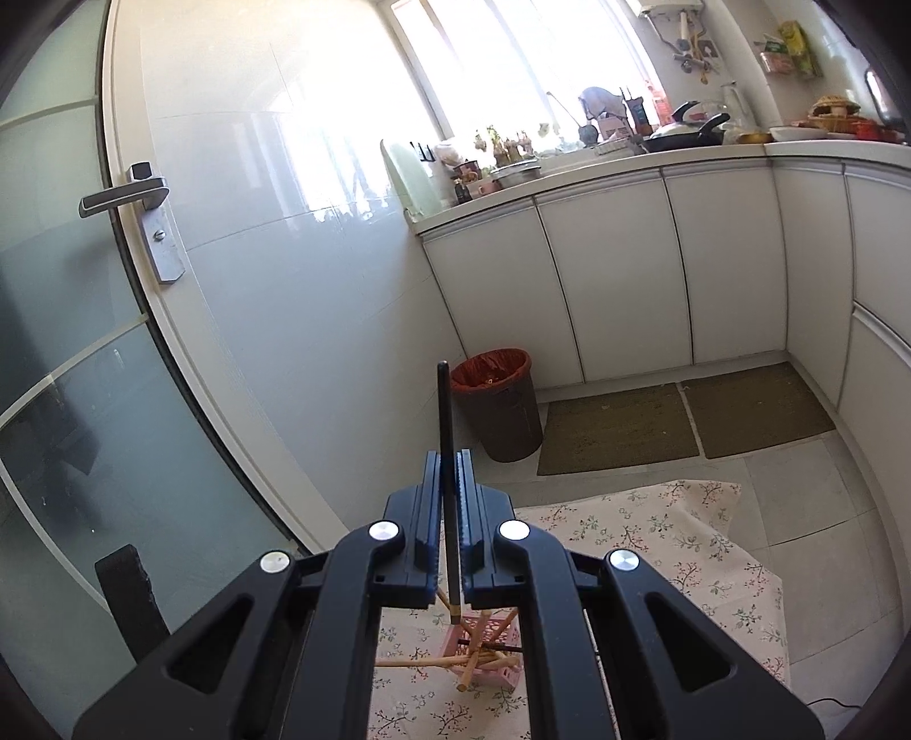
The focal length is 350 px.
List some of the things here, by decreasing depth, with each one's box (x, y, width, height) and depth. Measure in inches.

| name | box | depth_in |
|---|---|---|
| white kitchen cabinet | [424, 199, 159, 189] | 43.6 |
| green floor mat | [537, 384, 162, 91] | 38.3 |
| brown trash can | [451, 348, 92, 114] | 38.2 |
| white kitchen cabinet | [538, 170, 154, 211] | 35.6 |
| pink plastic basket | [440, 611, 83, 79] | 12.9 |

